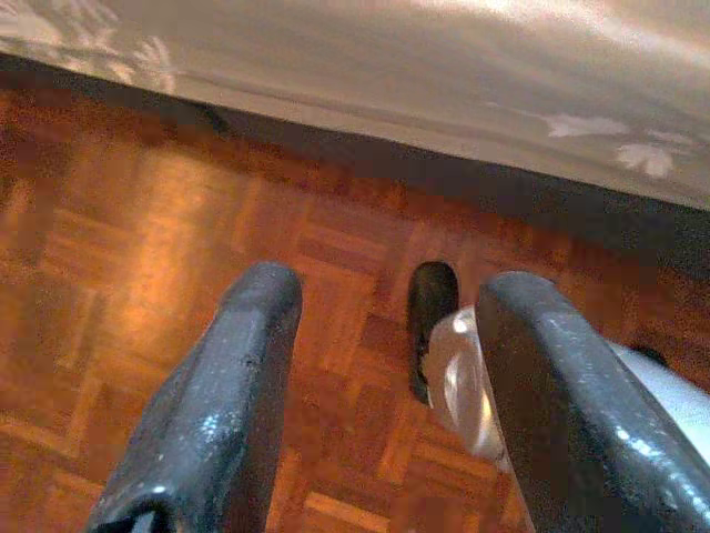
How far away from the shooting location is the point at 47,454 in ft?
2.353

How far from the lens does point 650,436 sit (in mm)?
56

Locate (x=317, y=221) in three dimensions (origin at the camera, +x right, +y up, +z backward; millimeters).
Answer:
(-64, 72, -688)

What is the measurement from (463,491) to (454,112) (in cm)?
59.3

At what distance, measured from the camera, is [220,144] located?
0.698 m

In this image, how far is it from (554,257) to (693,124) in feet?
1.333

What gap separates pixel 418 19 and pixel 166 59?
17.9 cm

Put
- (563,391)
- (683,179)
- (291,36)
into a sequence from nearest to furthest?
(563,391)
(291,36)
(683,179)

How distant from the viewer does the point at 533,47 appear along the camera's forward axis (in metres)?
0.251

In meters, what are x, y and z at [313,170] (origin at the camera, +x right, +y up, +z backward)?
(-0.071, 0.151, -0.690)

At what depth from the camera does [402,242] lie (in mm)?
679

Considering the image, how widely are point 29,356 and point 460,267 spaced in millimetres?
709

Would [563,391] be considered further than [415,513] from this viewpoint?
No

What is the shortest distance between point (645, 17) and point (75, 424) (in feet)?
2.830

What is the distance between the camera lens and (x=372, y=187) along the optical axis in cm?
68.5

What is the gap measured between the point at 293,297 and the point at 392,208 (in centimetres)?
59.9

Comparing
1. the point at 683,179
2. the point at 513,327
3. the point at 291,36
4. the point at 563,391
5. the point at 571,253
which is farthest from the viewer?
the point at 571,253

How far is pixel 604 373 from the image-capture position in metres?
0.064

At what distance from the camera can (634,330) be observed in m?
0.656

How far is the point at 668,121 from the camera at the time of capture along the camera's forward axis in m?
0.273

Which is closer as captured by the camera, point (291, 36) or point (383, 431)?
point (291, 36)

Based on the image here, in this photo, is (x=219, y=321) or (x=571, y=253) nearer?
(x=219, y=321)

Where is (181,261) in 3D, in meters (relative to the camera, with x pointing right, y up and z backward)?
(-0.281, 0.011, -0.702)
